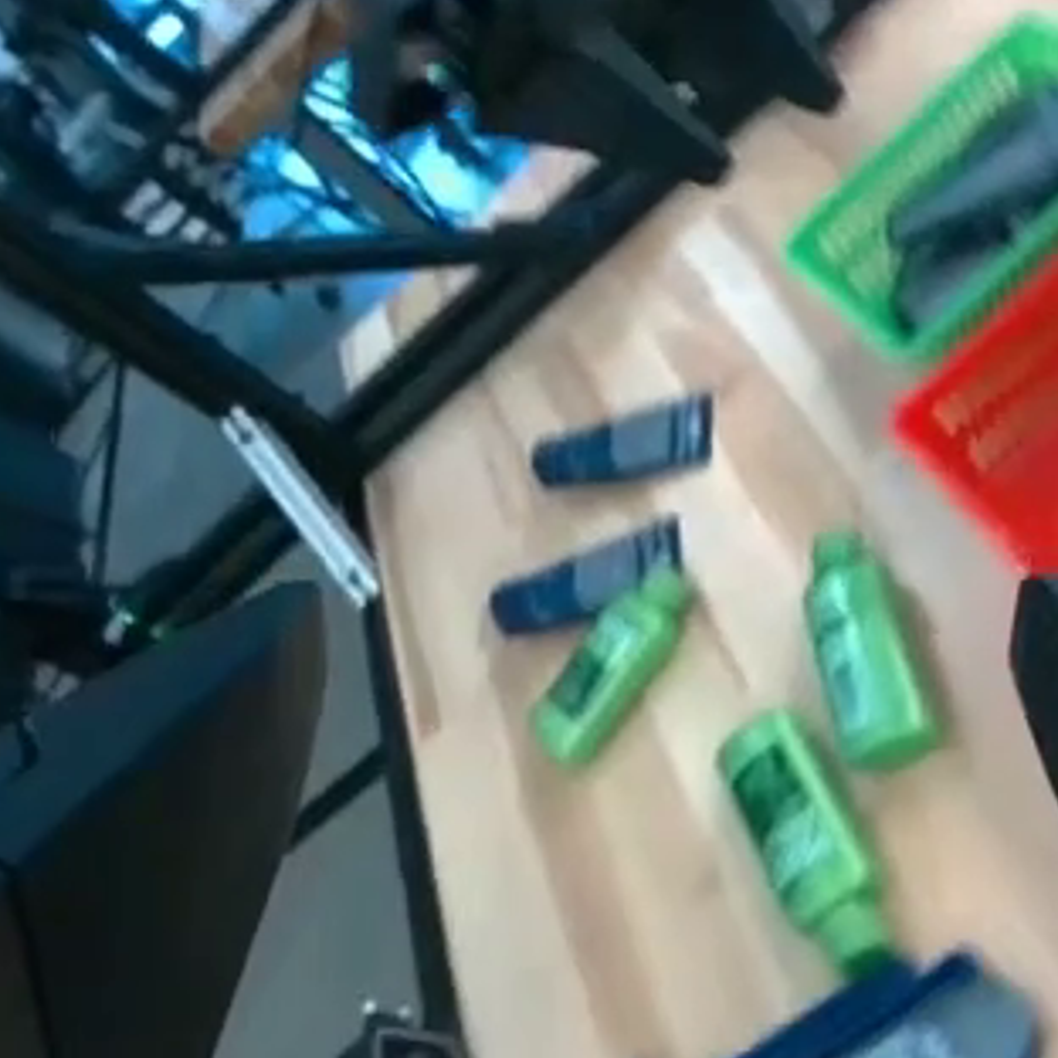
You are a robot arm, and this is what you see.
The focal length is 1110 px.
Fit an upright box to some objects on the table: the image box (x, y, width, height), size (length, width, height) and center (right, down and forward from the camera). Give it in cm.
1. green bottle: [804, 529, 139, 241], [9.5, 3.7, 2.7], [13.2, 4.7, 43.0] cm
2. green bottle: [532, 570, 160, 196], [9.6, 2.9, 2.6], [4.3, 6.4, 51.3] cm

